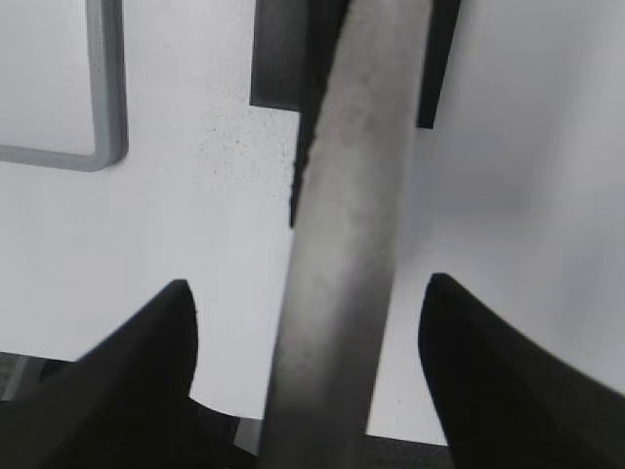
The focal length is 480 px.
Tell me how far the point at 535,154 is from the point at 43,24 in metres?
0.217

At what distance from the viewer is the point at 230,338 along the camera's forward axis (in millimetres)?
266

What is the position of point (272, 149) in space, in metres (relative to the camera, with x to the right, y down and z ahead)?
(-0.019, -0.031, 0.220)

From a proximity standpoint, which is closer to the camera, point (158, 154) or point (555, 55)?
point (555, 55)

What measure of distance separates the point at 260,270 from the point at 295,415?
0.158 meters

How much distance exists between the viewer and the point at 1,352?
0.281 m

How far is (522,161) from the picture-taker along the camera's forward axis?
21.6 cm

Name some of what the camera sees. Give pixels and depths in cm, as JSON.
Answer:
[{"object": "knife handle", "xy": [346, 245], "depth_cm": 9.2}]

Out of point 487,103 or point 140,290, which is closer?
point 487,103

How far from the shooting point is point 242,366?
0.900 ft

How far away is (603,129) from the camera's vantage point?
0.682 feet

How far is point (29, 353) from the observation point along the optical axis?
0.278 m

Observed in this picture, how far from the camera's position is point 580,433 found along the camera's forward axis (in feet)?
0.209

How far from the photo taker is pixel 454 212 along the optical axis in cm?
22.8

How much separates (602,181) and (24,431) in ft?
0.760

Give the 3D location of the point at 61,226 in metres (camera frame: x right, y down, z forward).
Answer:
(-0.127, 0.005, 0.242)

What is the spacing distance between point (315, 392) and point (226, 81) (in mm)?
155

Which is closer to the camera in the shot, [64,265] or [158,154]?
[158,154]
